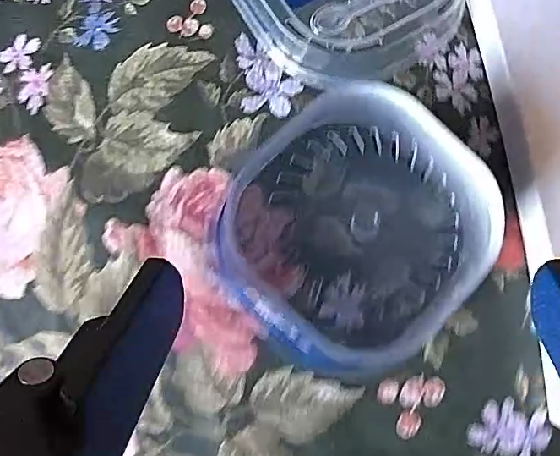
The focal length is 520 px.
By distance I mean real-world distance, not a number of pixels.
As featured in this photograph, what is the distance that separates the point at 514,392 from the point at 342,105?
103 millimetres

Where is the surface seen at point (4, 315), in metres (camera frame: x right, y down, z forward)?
(-0.086, 0.030, 0.145)

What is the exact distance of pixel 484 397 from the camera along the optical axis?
0.142 m

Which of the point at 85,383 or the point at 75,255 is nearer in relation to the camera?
the point at 85,383

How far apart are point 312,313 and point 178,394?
0.046 metres

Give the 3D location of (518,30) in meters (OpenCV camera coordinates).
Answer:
(0.073, -0.060, 0.140)

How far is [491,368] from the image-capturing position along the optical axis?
14.3 centimetres

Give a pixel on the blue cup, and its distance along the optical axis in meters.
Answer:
(360, 237), 0.149 meters

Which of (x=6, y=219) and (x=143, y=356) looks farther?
(x=6, y=219)

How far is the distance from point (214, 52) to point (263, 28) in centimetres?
1.7

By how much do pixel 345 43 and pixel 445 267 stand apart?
7.4cm

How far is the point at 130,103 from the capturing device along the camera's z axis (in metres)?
0.153

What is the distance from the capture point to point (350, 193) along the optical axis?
5.92 inches

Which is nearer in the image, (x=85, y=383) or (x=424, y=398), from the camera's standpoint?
(x=85, y=383)

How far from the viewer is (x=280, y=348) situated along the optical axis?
0.474 ft

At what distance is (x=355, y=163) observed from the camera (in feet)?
0.496

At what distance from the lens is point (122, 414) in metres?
0.081

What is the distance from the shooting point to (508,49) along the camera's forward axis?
139 millimetres
